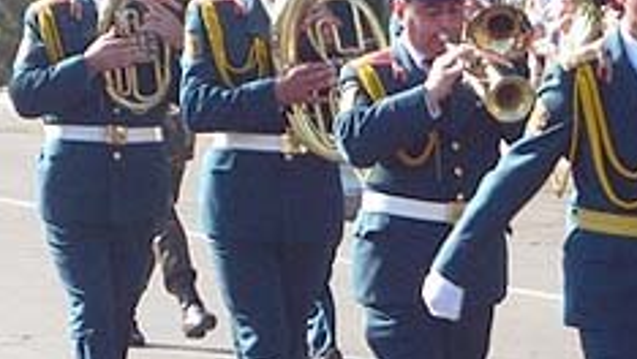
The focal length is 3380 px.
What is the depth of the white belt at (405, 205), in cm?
987.9
